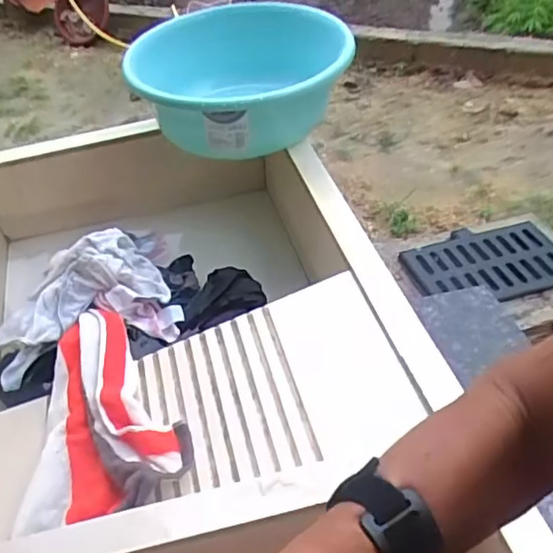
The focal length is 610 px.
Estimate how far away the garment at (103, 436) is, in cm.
67.5
